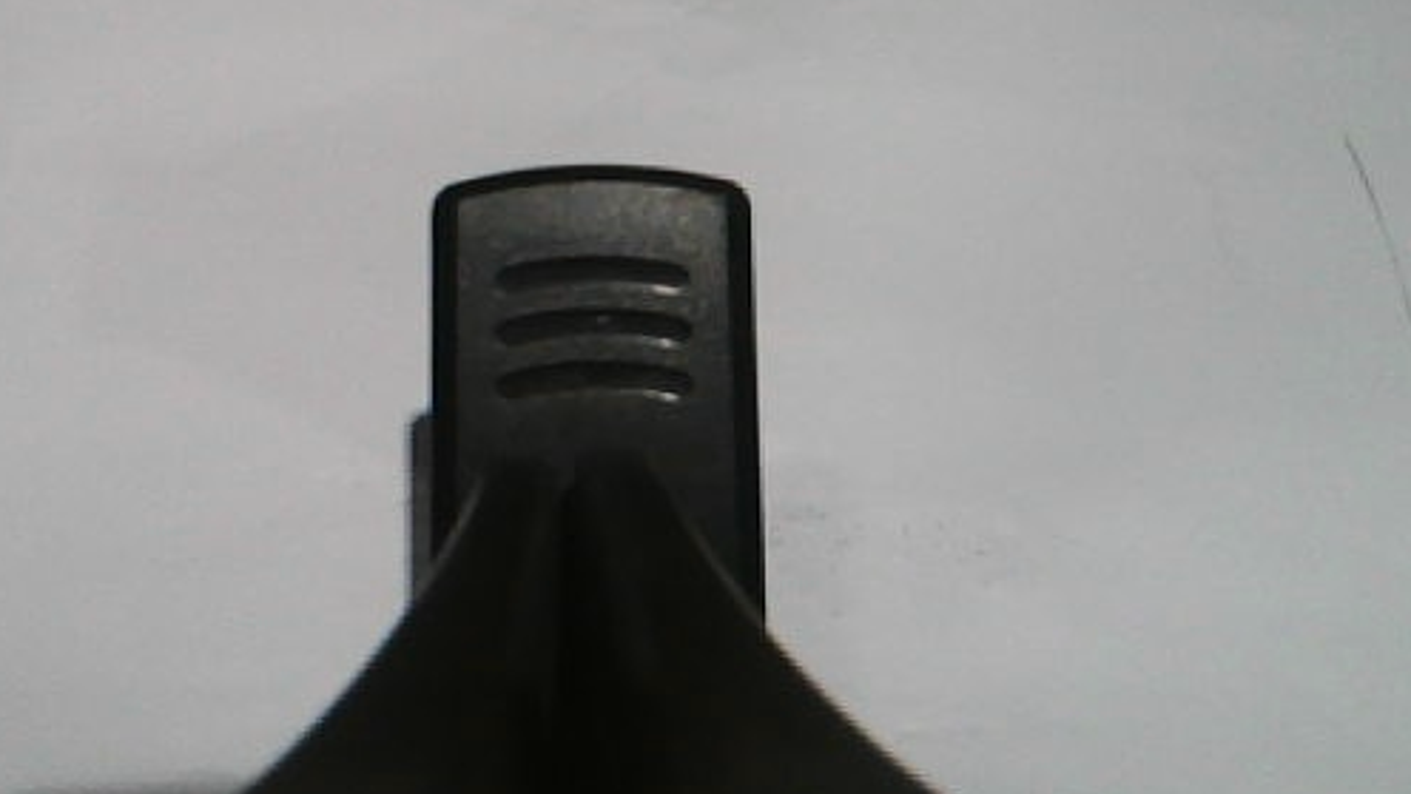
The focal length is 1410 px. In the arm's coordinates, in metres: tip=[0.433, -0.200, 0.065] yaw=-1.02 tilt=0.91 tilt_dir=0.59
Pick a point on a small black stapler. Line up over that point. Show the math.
Small black stapler: at (598, 362)
Where the gripper would land: (579, 724)
Gap right in the picture ≈ 0.003 m
Gap up in the picture ≈ 0.017 m
Picture right, in the arm's axes = (cos(yaw), sin(yaw)) = (cos(-1.02), sin(-1.02)) = (0.523, -0.852)
Picture up, in the arm's axes = (-sin(yaw), cos(yaw)) = (0.852, 0.523)
Move = gap right × picture right + gap up × picture up = 0.003 × (0.523, -0.852) + 0.017 × (0.852, 0.523) = (0.016, 0.006) m
New position = tip + move = (0.433, -0.200) + (0.016, 0.006) = (0.449, -0.194) m
Length of the move = √(0.016² + 0.006²) = 0.017 m
Lined up before moving (within 0.02 m)? 0.017 < 0.02, so yes
